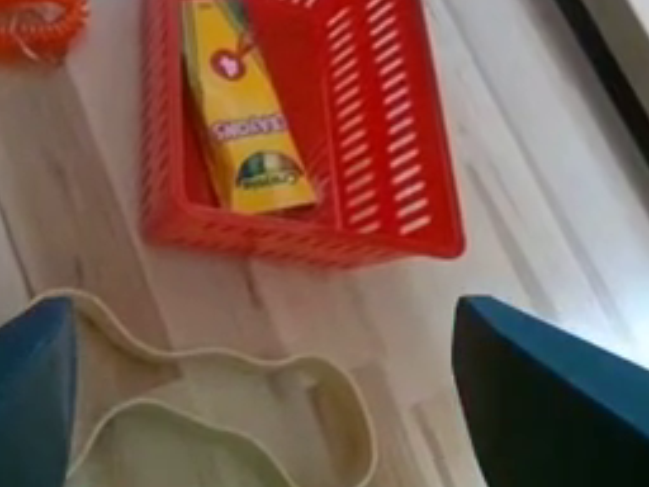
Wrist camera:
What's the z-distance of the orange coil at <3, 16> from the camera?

289 mm.

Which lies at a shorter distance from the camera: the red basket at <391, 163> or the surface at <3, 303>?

The surface at <3, 303>.

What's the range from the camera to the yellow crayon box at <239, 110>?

313 mm.

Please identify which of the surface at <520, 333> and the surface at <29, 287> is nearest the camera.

The surface at <520, 333>.

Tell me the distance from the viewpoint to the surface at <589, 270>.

427 mm.

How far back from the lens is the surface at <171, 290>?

293 mm.

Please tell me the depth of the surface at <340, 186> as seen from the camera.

348 mm.

